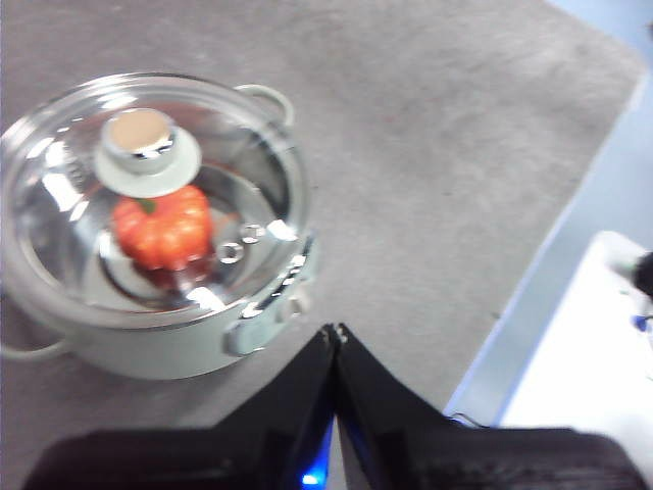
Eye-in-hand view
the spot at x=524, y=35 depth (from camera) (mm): 758
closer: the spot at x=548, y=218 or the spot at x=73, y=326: spot at x=73, y=326
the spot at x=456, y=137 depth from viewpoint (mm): 623
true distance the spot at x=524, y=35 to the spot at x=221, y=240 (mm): 613
